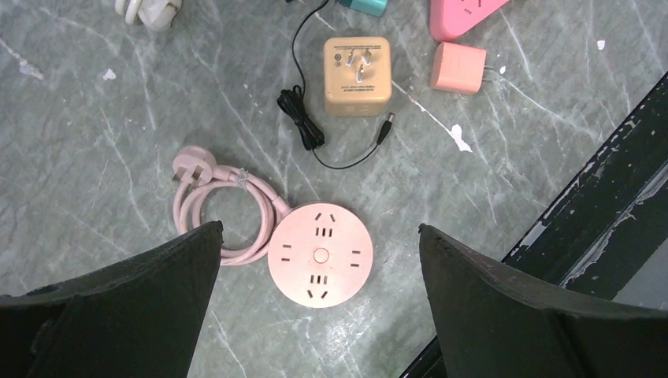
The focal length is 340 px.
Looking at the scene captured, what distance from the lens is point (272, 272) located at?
0.318 m

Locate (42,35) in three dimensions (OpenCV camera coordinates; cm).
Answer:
(-28.8, -15.4, 33.4)

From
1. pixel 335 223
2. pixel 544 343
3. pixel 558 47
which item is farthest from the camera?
pixel 558 47

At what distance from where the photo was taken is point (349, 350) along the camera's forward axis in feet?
1.194

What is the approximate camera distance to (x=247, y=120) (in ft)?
1.132

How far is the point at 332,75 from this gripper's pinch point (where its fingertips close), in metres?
0.178

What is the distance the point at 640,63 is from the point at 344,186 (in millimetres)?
335

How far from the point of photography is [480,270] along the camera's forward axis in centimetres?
9.3

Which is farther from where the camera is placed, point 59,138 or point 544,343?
point 59,138

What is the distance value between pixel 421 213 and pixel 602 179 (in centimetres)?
19.7

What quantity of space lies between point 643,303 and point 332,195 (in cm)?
35.8

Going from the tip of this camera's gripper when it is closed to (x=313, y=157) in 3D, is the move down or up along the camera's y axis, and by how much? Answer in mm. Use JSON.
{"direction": "up", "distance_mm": 52}

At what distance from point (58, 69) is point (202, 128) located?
0.153m

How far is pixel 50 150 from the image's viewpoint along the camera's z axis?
0.341m

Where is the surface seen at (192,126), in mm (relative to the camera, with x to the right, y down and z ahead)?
(-143, -66, 344)

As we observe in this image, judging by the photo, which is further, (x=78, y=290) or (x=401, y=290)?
(x=401, y=290)

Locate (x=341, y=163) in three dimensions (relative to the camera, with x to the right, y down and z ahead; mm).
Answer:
(9, -29, 351)

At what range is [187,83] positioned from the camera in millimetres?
341

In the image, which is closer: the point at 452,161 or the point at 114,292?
the point at 114,292

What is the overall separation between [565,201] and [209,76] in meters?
0.394

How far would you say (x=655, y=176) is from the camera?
35.7 cm

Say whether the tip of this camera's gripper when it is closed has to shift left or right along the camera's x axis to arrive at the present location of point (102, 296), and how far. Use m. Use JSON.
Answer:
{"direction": "left", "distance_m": 0.044}

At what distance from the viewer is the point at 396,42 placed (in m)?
0.344

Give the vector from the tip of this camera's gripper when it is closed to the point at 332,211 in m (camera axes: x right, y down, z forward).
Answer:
(0.006, 0.002, 0.174)

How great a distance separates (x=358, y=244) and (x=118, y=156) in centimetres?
25.9

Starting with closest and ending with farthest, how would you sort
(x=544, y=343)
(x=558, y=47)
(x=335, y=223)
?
(x=544, y=343), (x=335, y=223), (x=558, y=47)

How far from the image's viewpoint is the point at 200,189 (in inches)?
12.73
